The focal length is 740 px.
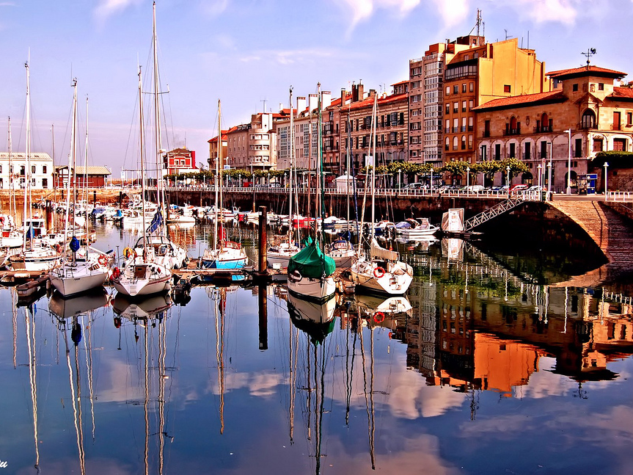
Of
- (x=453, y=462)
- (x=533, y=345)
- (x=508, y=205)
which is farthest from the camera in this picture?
(x=508, y=205)

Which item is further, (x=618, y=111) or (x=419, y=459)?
(x=618, y=111)

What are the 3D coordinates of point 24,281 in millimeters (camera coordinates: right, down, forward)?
(-14950, 2256, 38358)

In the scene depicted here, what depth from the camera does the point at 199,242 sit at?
67468mm

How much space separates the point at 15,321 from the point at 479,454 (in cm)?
2092

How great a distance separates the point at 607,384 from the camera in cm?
2216

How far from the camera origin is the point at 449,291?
3859cm

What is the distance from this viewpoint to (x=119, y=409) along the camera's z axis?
795 inches

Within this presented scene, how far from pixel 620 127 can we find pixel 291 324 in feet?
200

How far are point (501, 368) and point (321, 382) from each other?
238 inches

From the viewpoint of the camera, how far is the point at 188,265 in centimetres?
4312

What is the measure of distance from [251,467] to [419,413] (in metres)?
5.23

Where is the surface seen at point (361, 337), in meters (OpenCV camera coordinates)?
(1.72, 3.78, 28.08)

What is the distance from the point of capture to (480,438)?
710 inches

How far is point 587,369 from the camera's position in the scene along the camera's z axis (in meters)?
23.8

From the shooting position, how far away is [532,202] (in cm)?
6362

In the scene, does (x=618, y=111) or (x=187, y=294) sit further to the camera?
(x=618, y=111)

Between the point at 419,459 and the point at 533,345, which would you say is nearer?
the point at 419,459

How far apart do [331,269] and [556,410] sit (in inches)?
583

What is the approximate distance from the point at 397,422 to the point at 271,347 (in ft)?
28.1

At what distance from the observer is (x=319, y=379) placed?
2292cm

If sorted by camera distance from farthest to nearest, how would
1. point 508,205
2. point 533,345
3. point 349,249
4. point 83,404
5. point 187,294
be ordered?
point 508,205 > point 349,249 > point 187,294 > point 533,345 > point 83,404

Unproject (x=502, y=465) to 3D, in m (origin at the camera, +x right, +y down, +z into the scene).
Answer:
(4.17, 5.11, 16.56)
